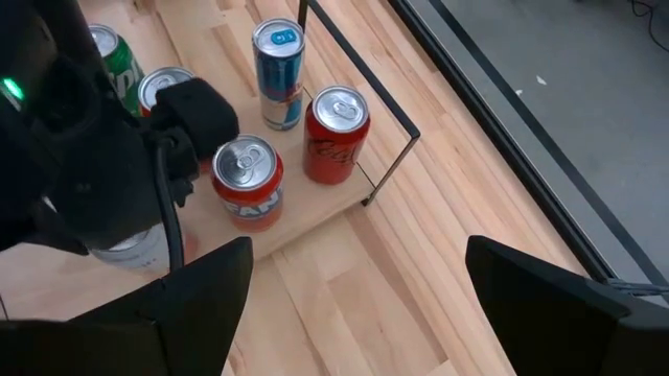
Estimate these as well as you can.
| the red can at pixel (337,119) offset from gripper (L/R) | 0.7 cm left. |
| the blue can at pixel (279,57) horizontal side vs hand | Left. |
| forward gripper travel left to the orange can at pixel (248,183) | 17.8 cm. |
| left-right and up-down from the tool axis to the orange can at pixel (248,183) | 8.3 cm left and 4.1 cm down. |
